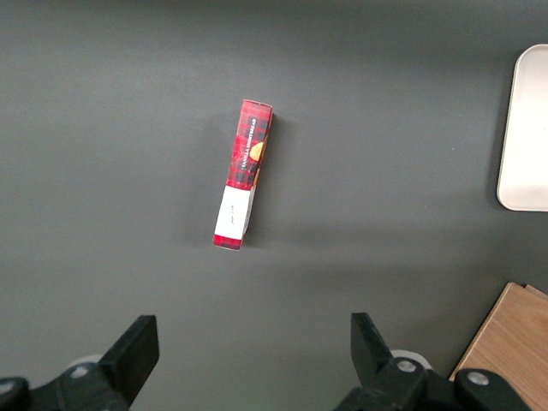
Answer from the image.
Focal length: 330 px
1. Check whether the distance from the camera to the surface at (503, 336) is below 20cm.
No.
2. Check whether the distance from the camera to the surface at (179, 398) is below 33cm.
No.
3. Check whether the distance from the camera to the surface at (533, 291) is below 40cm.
No.
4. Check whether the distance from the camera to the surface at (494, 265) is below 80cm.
Yes.
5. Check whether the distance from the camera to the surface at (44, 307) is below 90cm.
Yes.
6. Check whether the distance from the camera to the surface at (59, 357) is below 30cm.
No.
